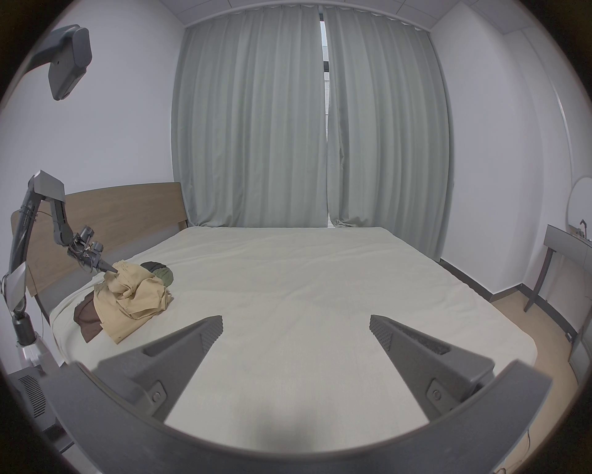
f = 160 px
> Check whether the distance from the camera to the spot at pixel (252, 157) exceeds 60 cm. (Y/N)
Y.
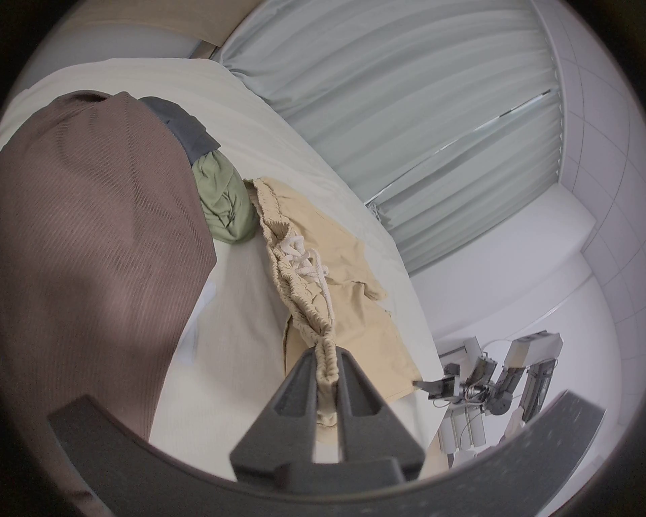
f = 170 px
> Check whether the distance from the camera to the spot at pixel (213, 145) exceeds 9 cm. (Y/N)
Y.
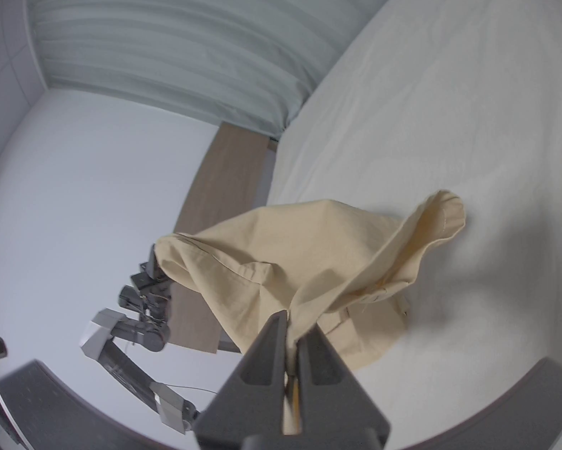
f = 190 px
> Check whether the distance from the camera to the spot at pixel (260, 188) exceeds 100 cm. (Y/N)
Y.
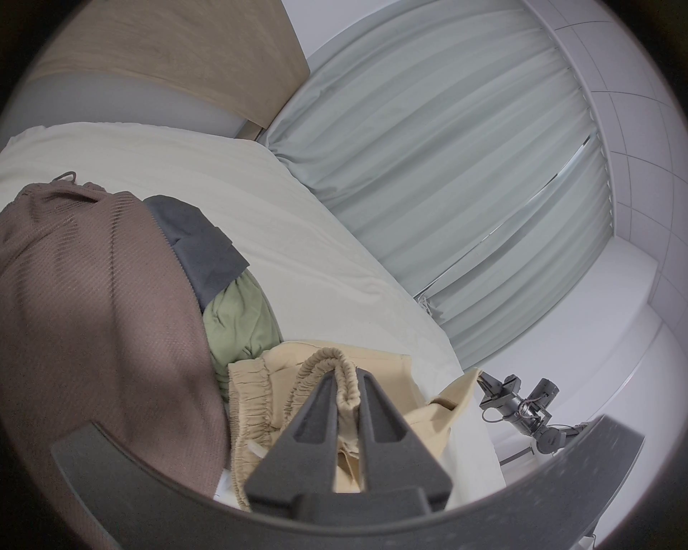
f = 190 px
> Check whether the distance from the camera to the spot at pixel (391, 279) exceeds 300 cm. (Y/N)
N.
